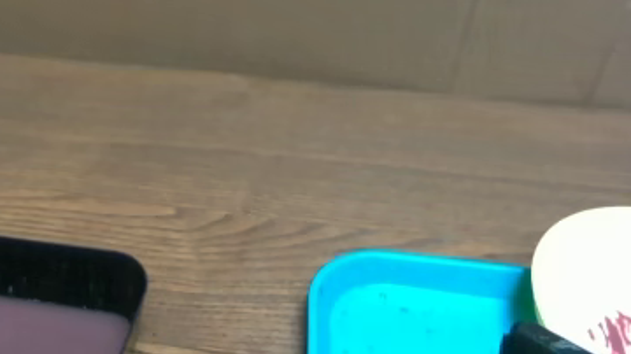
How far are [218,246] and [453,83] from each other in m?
0.352

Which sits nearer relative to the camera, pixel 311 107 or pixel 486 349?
pixel 486 349

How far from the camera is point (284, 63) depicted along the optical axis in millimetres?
609

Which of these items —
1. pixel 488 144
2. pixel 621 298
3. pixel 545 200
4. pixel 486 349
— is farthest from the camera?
pixel 488 144

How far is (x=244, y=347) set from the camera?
0.305 m

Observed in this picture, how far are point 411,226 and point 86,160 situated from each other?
0.252 m

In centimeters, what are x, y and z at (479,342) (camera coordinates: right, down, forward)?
(8.6, 8.9, 33.1)

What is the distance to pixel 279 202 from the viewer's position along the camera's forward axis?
1.375 ft

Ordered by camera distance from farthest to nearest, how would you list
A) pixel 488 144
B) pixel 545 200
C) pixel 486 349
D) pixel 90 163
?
pixel 488 144 → pixel 545 200 → pixel 90 163 → pixel 486 349

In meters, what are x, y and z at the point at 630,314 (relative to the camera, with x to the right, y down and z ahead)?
(0.169, 0.074, 0.346)

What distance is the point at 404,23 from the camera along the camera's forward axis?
581 mm

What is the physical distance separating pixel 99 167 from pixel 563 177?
1.231 ft

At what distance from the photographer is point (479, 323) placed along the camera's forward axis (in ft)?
1.123

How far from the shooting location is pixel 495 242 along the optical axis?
1.356ft

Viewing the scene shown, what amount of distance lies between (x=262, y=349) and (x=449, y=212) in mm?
192

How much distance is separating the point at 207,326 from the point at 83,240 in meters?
0.108

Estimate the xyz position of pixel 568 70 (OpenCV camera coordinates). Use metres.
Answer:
(0.250, -0.108, 0.611)

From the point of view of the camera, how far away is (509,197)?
1.529ft

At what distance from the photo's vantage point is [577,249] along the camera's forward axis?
362 mm

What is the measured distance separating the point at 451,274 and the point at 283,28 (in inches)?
12.91

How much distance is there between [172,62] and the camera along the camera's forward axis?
612 millimetres

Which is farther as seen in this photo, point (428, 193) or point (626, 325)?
point (428, 193)

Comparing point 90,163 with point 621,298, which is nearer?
point 621,298
